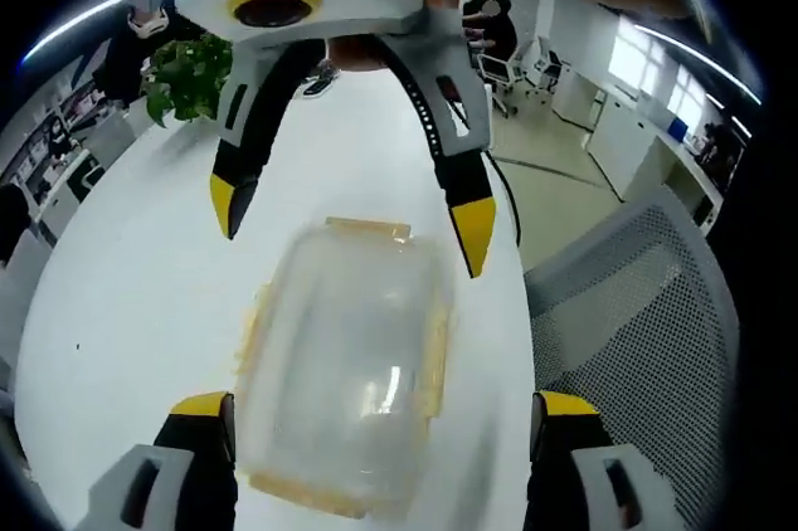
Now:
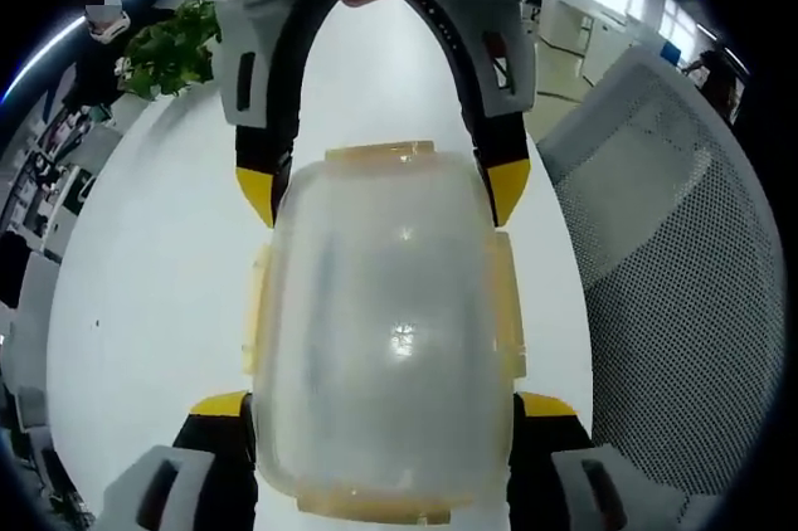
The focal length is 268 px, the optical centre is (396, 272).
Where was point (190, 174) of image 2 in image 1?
[183, 228]
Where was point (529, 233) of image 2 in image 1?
[497, 381]
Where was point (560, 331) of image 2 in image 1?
[507, 472]
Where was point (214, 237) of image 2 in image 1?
[198, 317]
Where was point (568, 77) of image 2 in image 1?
[573, 151]
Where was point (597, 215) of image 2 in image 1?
[571, 357]
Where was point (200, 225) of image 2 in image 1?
[186, 297]
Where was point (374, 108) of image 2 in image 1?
[371, 209]
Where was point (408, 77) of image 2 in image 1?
[412, 171]
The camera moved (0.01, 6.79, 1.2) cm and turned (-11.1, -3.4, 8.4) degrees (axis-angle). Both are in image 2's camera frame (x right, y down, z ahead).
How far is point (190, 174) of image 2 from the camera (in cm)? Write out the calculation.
Match in image 1: (183, 228)
Lens distortion: too large to triangulate
Depth ~ 28.4 cm
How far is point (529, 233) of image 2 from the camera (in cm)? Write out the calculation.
Match in image 1: (497, 381)
Lens distortion: too large to triangulate
Depth ~ 19.0 cm
